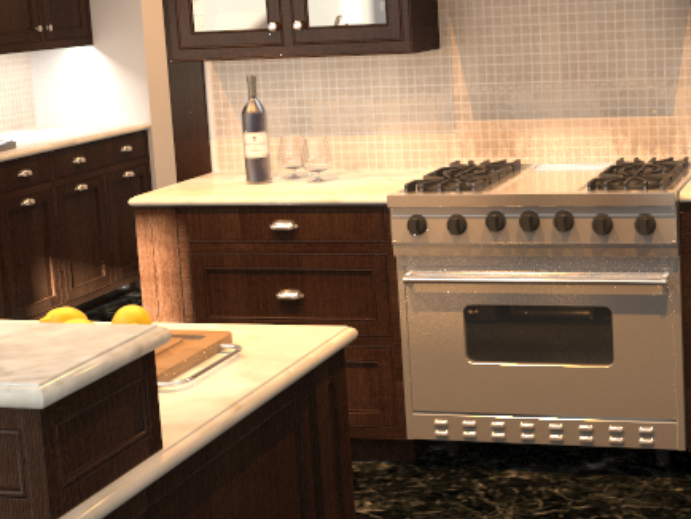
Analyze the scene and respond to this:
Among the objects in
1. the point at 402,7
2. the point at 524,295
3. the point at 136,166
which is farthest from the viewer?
the point at 136,166

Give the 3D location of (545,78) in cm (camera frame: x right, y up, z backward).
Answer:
(70, 63, -484)

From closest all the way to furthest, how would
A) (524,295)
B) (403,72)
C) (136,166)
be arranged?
(524,295), (403,72), (136,166)

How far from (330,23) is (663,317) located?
1518mm

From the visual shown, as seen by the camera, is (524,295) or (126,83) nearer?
(524,295)

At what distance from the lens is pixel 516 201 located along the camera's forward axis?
4261 millimetres

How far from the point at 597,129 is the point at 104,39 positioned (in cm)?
368

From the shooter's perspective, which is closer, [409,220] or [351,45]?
[409,220]

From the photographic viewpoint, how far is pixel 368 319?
15.1ft

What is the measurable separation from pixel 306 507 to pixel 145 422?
2.14ft

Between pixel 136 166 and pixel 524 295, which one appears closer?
pixel 524 295

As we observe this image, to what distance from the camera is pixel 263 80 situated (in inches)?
206

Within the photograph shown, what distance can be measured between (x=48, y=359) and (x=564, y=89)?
3207 mm

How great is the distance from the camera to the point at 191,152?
539cm

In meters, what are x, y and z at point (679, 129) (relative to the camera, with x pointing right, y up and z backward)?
(1.14, 0.44, -4.70)

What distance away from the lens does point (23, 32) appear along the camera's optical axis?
23.4 ft

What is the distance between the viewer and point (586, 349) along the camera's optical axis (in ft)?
14.3

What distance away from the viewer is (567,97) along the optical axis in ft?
15.8

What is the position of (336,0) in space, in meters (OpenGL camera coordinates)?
(-0.03, 0.88, -4.75)

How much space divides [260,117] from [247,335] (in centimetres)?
222

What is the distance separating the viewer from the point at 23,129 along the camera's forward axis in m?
7.73

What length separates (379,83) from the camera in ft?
16.6

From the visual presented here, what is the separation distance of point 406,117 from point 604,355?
4.04 feet
